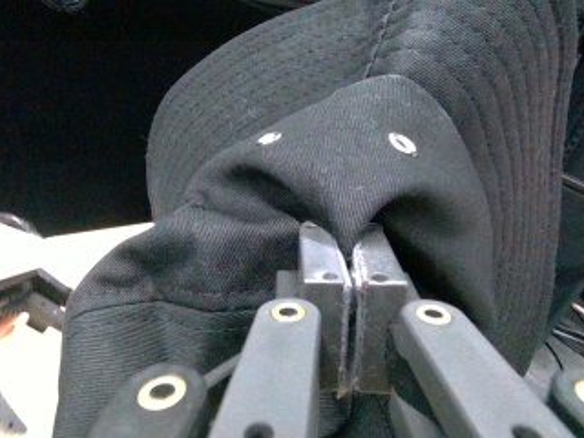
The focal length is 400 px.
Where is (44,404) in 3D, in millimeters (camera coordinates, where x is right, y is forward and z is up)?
(-239, 385, -180)

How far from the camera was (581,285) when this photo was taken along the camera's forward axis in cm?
141.1

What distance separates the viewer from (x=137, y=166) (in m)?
1.281

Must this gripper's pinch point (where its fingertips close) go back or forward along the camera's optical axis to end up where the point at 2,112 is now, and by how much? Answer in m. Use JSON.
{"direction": "forward", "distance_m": 0.888}

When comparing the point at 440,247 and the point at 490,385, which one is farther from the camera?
the point at 440,247

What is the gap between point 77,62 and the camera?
1.034m

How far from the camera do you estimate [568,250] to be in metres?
1.516

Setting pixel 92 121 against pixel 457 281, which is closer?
pixel 457 281

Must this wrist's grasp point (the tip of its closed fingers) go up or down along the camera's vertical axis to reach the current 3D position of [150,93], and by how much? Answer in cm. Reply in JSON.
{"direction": "up", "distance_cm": 37.9}

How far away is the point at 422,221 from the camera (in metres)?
0.114

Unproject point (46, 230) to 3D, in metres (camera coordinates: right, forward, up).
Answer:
(-0.754, 1.223, -0.036)

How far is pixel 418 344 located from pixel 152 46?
1235 mm

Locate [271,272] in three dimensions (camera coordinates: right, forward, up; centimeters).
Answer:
(-0.6, 11.2, -1.5)

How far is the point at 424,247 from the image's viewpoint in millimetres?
114

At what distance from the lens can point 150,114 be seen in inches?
47.78

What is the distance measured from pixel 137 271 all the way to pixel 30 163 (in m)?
1.204

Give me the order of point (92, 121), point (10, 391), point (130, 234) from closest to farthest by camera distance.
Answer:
point (10, 391)
point (130, 234)
point (92, 121)

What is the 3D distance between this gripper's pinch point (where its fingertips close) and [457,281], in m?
0.041

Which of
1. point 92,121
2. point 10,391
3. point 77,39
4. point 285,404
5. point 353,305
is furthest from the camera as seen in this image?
point 92,121

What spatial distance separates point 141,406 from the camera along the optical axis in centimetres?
5.4

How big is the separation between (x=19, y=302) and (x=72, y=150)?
962 mm

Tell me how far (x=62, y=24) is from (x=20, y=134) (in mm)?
305

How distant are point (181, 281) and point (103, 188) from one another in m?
1.280

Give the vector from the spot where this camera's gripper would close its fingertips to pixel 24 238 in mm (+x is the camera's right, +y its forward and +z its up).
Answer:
(-208, 182, -8)

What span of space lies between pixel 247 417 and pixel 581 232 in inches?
71.10

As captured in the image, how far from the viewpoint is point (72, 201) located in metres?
1.220
